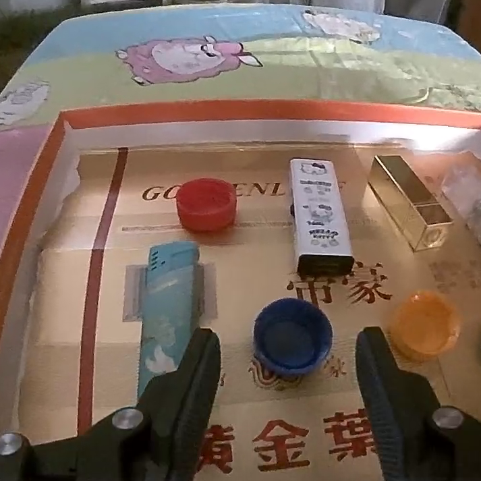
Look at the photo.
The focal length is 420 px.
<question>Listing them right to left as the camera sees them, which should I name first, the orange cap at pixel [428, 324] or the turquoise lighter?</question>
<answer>The orange cap.</answer>
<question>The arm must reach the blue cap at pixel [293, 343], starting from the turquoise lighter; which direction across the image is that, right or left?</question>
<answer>Right.</answer>
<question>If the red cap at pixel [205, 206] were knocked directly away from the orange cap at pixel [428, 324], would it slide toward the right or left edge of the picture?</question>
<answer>Left.</answer>
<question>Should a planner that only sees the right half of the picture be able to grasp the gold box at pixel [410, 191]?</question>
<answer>Yes.</answer>
